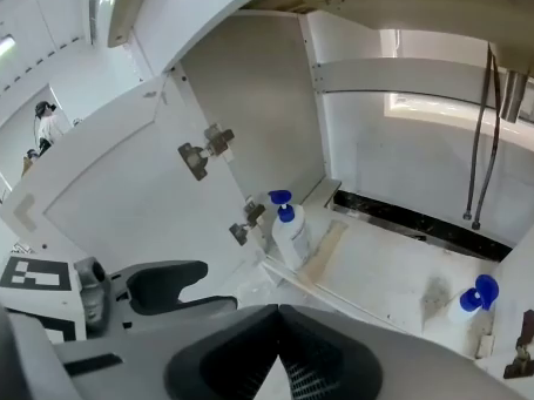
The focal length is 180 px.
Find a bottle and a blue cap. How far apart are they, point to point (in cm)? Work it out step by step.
Bottle: pixel (290, 232), depth ~ 33.0 cm
Blue cap: pixel (279, 197), depth ~ 30.5 cm
Difference across the image ~ 6.6 cm
Depth difference = 33.0 - 30.5 = 2.5 cm
Total distance = sqrt(difference across the image**2 + depth difference**2) = sqrt(6.6**2 + 2.5**2) = 7.1 cm
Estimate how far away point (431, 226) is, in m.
0.55
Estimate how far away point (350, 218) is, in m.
0.47
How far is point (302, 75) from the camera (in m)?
0.39
